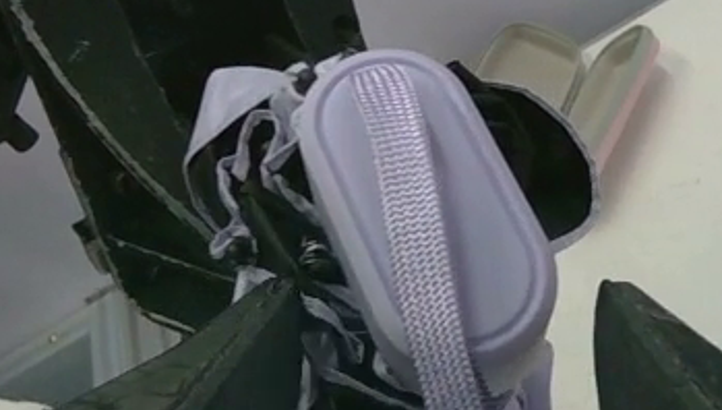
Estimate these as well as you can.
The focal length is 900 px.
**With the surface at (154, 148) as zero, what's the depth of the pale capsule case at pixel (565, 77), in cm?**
55.1 cm farther.

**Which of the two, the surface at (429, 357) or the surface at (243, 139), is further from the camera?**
The surface at (243, 139) is further away.

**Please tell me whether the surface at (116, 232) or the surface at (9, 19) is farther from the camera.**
the surface at (116, 232)

